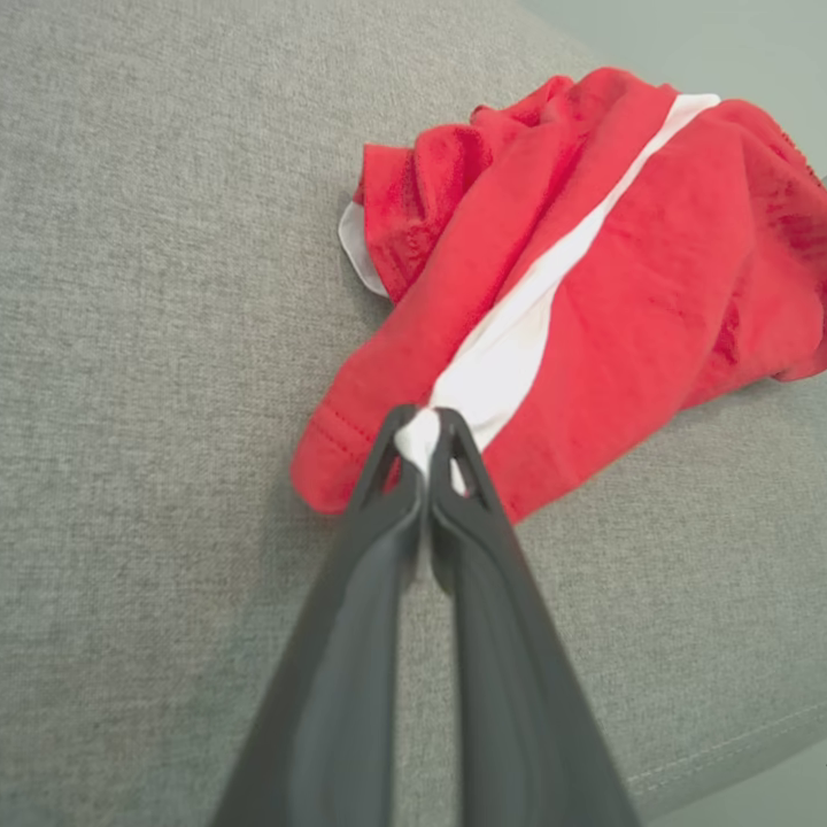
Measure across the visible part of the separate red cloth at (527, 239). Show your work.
Actual size ≈ 10.2 cm
Endpoints: (469, 121), (630, 448)
Size in the image = √((630 - 469)² + (448 - 121)²) = 364 px
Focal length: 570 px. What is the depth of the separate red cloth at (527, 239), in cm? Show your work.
Distance = focal length · actual size / size in the image = 570 · 10.2 / 364 = 16.0 cm
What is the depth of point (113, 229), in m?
0.14
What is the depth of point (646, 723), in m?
0.17
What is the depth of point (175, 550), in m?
0.12
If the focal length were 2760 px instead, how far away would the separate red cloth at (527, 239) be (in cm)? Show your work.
Distance = focal length · actual size / size in the image = 2760 · 10.2 / 364 = 77.3 cm
